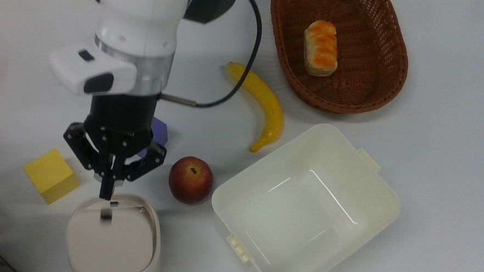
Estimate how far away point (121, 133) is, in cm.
55.6
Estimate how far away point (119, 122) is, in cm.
54.9
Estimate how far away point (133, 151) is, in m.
0.600
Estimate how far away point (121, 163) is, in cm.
60.5
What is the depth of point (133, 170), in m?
0.616
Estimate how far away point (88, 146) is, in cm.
62.1
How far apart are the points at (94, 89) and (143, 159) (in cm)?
15.4
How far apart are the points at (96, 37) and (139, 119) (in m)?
0.102
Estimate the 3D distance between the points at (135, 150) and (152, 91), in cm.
9.9
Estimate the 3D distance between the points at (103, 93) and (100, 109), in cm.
4.8
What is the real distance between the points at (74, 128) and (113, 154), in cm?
5.7
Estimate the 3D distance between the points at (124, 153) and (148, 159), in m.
0.032
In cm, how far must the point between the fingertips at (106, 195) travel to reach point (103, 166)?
5.9
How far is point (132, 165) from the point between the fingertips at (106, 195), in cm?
6.1
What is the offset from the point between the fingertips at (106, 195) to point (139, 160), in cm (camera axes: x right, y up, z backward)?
4.9, 4.7, 3.2
